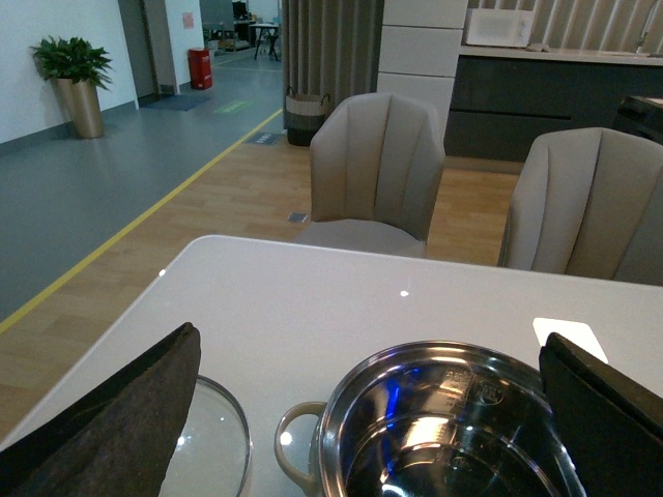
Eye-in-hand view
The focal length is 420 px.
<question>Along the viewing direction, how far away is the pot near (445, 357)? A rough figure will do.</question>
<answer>Around 15 inches.</answer>
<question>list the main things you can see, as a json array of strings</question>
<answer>["metal pot", "glass lid", "white table", "two chairs", "potted plant", "red bin", "microwave", "woven basket", "curtain", "gripper fingers"]</answer>
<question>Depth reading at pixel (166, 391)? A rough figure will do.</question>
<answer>Around 3 inches.</answer>
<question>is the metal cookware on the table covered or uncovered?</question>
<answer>uncovered</answer>
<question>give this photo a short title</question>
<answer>metal pot on a white table</answer>
